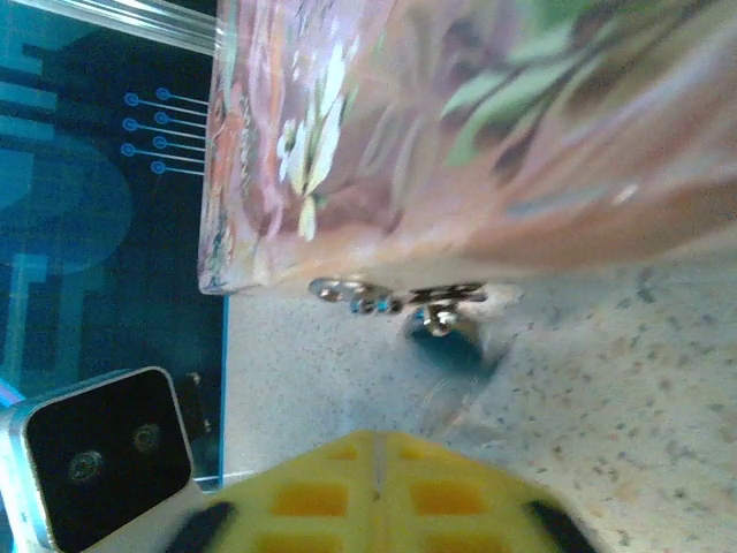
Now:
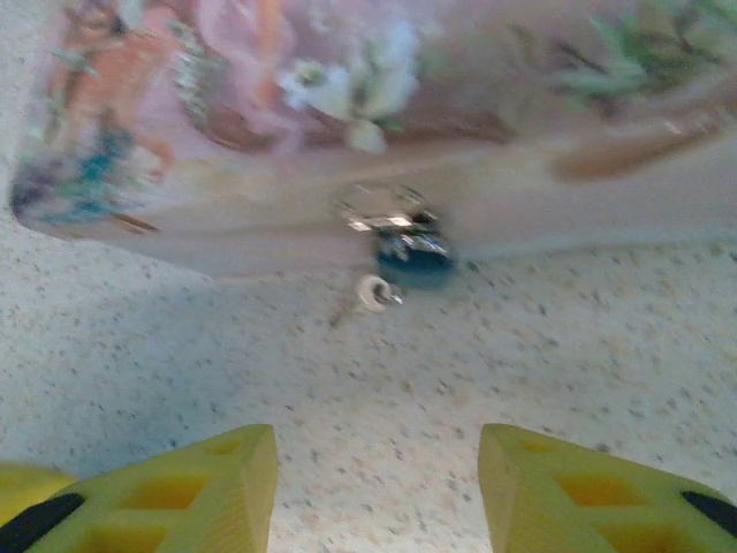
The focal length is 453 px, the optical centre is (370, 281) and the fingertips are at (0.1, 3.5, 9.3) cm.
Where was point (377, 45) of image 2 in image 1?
[320, 82]
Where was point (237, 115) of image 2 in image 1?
[258, 191]
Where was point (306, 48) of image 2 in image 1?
[290, 104]
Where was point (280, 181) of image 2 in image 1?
[269, 269]
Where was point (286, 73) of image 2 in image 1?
[280, 137]
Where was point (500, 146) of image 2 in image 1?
[387, 237]
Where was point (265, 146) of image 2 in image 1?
[267, 226]
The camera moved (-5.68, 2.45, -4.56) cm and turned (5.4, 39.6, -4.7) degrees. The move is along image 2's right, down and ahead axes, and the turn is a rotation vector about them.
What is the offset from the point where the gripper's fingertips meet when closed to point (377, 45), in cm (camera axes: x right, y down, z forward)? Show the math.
In image 1: (320, 82)
Lens distortion: small
Corrected for the turn = (320, 82) rotated by (-5.4, -39.6, 4.7) degrees = (-57, 45)
Shift in x = -57 - 377 = -434 px
Pixels from centre = -57 - 370 = -427 px
Depth = (focal length * move right - pixels from centre * move ahead) / shift = (453 * (-5.68) - (-427) * (-4.56)) / (-434) = (-2573.04 - 1947.12) / (-434) = -4520.16 / (-434) = 10.4 cm
Right of the camera = (x - centre x) * depth / focal length = (377 - 370) * 10.4 / 453 = 0.2 cm
Down from the camera = (y - centre y) * depth / focal length = (45 - 281) * 10.4 / 453 = -5.4 cm
Offset = (right, down, depth) - fingertips = (0.2, -5.4, 10.4) - (0.1, 3.5, 9.3) = (0.1, -8.9, 1.1) cm
Is that point where the fingertips would close? no
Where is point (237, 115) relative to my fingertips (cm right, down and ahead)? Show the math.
In image 1: (258, 191)
Lens distortion: small
Corrected for the turn = (258, 191) rotated by (-5.4, -39.6, 4.7) degrees = (-217, 164)
Shift in x = -217 - 237 = -454 px
Pixels from centre = -217 - 370 = -587 px
Depth = (focal length * move right - pixels from centre * move ahead) / shift = (453 * (-5.68) - (-587) * (-4.56)) / (-454) = (-2573.04 - 2676.72) / (-454) = -5249.76 / (-454) = 11.6 cm
Right of the camera = (x - centre x) * depth / focal length = (237 - 370) * 11.6 / 453 = -3.4 cm
Down from the camera = (y - centre y) * depth / focal length = (115 - 281) * 11.6 / 453 = -4.3 cm
Offset = (right, down, depth) - fingertips = (-3.4, -4.3, 11.6) - (0.1, 3.5, 9.3) = (-3.5, -7.8, 2.3) cm
Is that point where the fingertips would close? no
